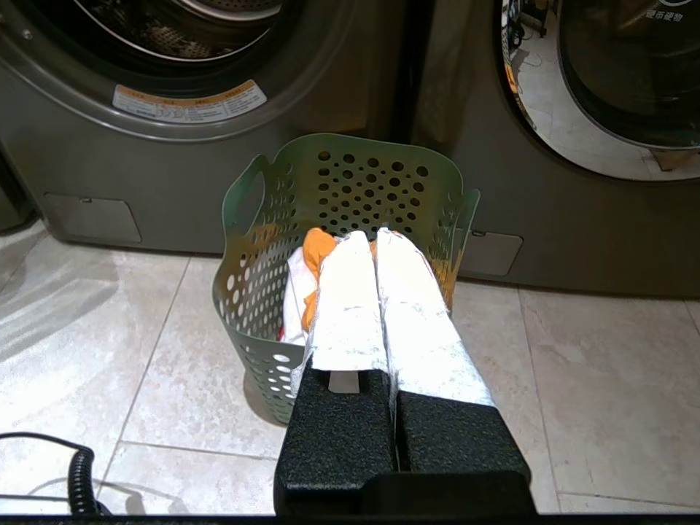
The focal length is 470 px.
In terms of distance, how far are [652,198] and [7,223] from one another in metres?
1.195

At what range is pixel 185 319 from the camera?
850 mm

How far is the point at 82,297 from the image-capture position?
0.870m

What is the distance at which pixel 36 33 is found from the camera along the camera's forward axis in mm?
649

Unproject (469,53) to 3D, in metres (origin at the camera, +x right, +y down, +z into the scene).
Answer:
(0.153, -0.270, 0.612)

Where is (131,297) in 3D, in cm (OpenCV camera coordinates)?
(-41.7, 6.6, 87.7)

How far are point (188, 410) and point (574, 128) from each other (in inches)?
27.96

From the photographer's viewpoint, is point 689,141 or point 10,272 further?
point 10,272

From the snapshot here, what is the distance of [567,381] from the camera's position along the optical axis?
0.828 metres

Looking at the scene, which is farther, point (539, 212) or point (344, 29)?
point (539, 212)

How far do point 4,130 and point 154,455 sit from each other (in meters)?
0.573

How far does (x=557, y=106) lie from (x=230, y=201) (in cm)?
44.5

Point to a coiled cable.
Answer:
[76, 474]

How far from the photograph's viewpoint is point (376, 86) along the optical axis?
0.682 m

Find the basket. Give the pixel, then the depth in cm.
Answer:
(345, 176), 77.2 cm

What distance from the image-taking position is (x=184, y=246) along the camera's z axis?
919 millimetres

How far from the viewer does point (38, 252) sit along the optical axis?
931mm

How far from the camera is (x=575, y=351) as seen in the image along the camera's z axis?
869 mm

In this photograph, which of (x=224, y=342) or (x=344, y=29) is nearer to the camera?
(x=344, y=29)
